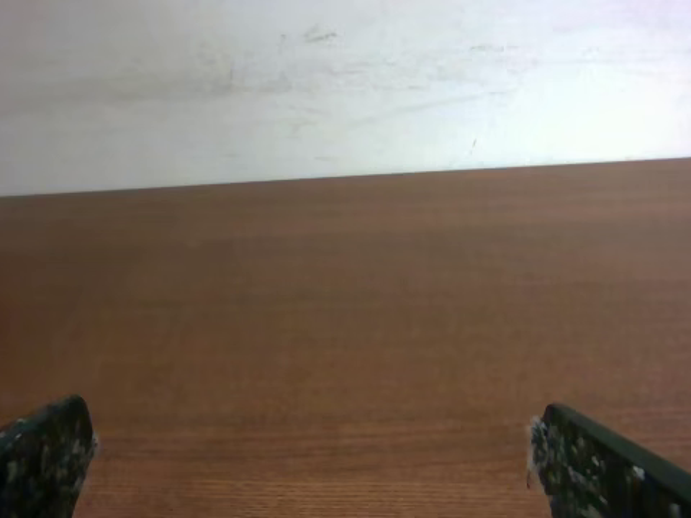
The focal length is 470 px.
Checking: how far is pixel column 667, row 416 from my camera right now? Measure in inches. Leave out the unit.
11.1

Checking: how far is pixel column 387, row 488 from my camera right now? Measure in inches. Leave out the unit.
9.9

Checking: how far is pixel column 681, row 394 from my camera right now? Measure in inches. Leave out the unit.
11.6

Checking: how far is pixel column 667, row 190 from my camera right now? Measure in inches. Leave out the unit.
20.9

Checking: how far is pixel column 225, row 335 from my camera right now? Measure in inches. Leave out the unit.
14.3

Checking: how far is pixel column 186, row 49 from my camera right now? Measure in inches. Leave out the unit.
21.1

